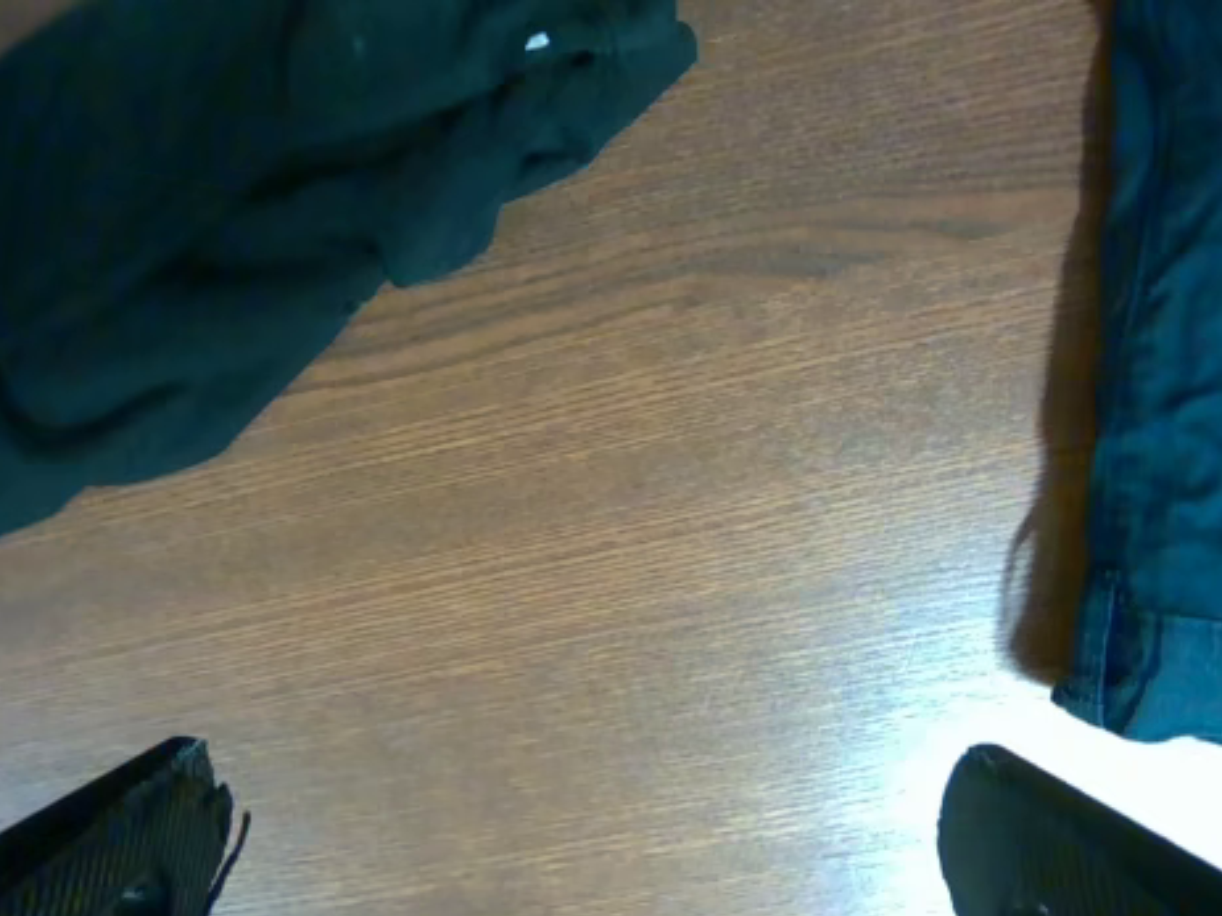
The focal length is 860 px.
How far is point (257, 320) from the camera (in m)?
0.28
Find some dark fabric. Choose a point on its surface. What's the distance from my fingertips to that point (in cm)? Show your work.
Where the fingertips would meet: pixel (579, 787), depth ≈ 9.5 cm
Dark fabric: pixel (209, 162), depth ≈ 27.3 cm
Ahead = object depth − fingertip depth = 27.3 − 9.5 = 17.8 cm
Right of the fingertips ≈ -11.9 cm
Down from the fingertips ≈ -13.4 cm
Straight-line distance = √(ahead² + right² + down²) = √(17.8² + (-11.9)² + (-13.4)²) = 25.3 cm
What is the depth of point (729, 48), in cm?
27.9
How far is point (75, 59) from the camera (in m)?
0.28
